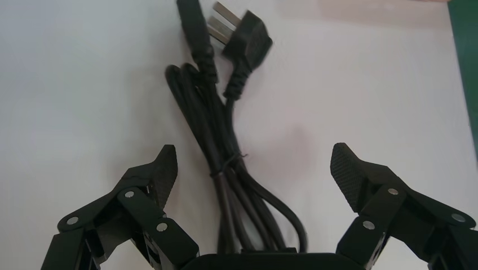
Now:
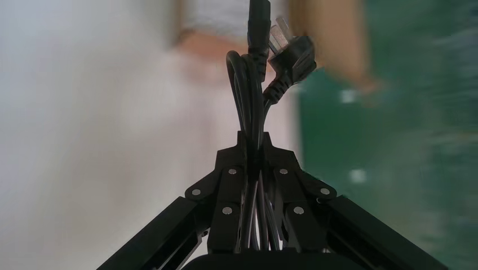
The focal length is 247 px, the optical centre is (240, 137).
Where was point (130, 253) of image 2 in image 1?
on the gripper
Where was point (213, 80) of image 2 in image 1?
[358, 14]
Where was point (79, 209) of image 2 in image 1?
[253, 163]
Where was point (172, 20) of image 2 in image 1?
out of view
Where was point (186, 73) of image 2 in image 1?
[329, 11]
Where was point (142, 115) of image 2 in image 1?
[294, 60]
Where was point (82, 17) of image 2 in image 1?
out of view
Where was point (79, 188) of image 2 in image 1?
[249, 141]
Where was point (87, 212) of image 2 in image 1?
[260, 167]
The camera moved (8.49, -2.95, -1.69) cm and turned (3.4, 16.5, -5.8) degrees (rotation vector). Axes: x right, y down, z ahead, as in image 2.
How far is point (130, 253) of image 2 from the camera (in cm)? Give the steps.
Same point in image 1: it moves with the camera, so can't triangulate
Estimated depth ≈ 7.4 cm
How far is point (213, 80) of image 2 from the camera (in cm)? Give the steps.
Same point in image 1: (358, 14)
Lens distortion: small
Corrected for the turn = (358, 14) rotated by (-3.4, -16.5, 5.8) degrees = (287, 50)
Disparity in x = 287 − 213 = 74 px
Pixels from centre = 287 − 240 = 47 px
Depth = (focal length × move right − pixels from centre × move ahead) / disparity = (247 × 8.49 − 47 × (-1.69)) / 74 = (2097.03 − (-79.43)) / 74 = 2176.46 / 74 = 29.4 cm
